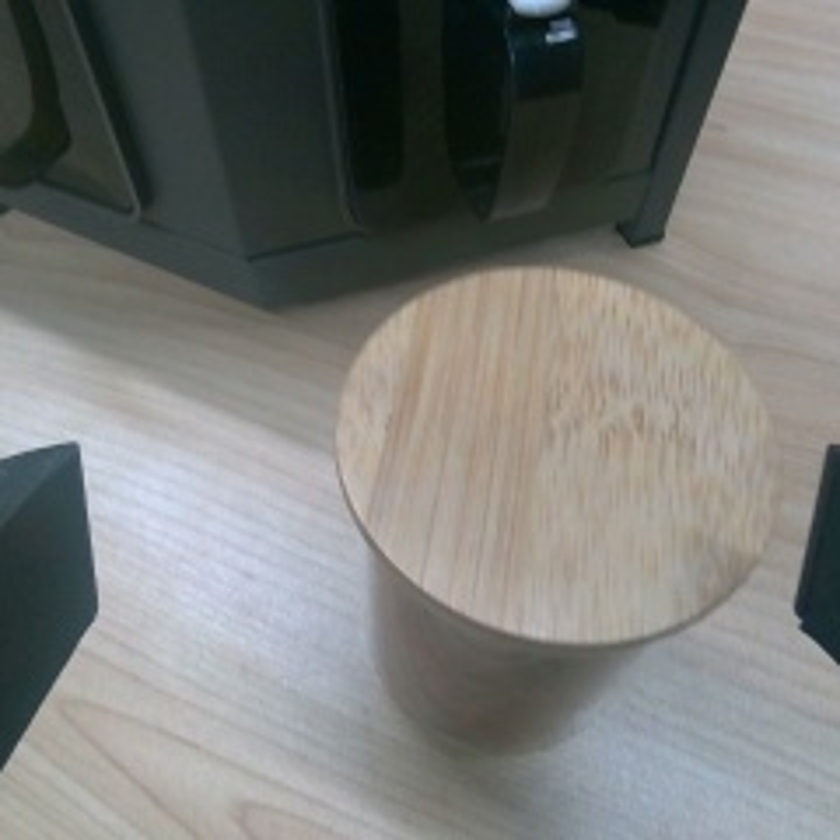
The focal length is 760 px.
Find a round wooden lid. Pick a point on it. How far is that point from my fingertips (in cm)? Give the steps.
Where the fingertips would meet: pixel (436, 465), depth ≈ 11.2 cm
Round wooden lid: pixel (554, 460), depth ≈ 10.2 cm
Forward = object depth - fingertip depth = 10.2 - 11.2 = -1.0 cm
Right of the fingertips ≈ 1.5 cm
Down from the fingertips ≈ -0.1 cm
Straight-line distance = √(forward² + right² + down²) = √((-1.0)² + 1.5² + (-0.1)²) = 1.8 cm
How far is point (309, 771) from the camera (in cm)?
15.1
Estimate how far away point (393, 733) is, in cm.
15.5
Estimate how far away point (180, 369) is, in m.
0.209
